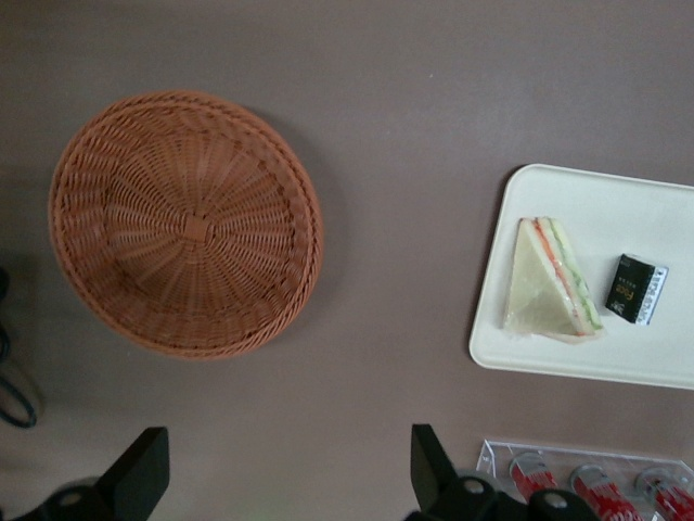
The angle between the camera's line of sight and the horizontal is 74°.
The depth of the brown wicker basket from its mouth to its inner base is 2 inches.
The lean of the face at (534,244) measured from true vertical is 88°.
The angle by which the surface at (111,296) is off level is 58°.
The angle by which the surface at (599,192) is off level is 1°.
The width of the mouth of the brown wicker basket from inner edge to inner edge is 11 inches.
